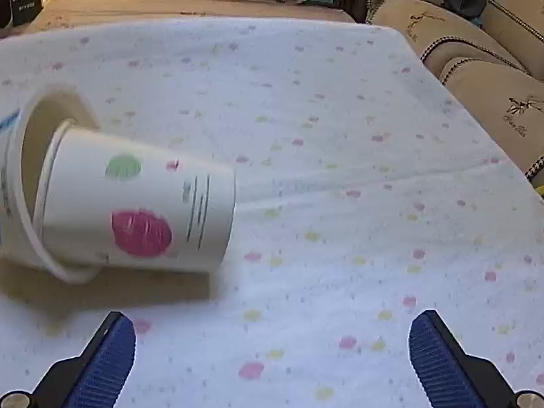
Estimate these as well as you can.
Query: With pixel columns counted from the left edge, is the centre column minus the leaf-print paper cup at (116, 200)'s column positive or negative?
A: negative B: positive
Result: B
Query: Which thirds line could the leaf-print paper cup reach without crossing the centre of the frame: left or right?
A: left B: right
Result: A
